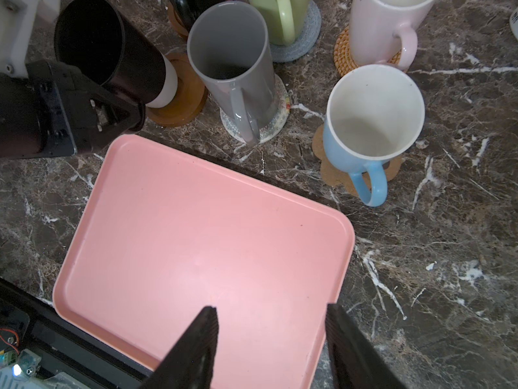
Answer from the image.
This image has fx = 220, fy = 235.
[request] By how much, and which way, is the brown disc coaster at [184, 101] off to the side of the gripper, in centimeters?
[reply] Left 13.6 centimeters
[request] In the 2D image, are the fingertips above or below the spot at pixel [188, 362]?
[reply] Above
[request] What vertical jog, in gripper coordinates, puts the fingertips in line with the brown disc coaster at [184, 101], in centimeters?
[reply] Up 5.6 centimeters
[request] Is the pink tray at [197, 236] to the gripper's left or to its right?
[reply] Left
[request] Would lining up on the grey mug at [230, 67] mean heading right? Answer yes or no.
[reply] No
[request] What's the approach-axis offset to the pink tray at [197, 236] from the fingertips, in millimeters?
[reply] ~191 millimeters
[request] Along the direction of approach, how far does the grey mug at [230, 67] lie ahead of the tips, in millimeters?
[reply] ~263 millimeters
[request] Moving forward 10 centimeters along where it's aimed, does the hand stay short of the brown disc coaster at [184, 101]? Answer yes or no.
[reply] Yes
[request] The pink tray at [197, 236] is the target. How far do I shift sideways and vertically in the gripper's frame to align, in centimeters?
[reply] Left 10.8 centimeters and down 10.3 centimeters
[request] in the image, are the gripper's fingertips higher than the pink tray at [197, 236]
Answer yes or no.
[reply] No
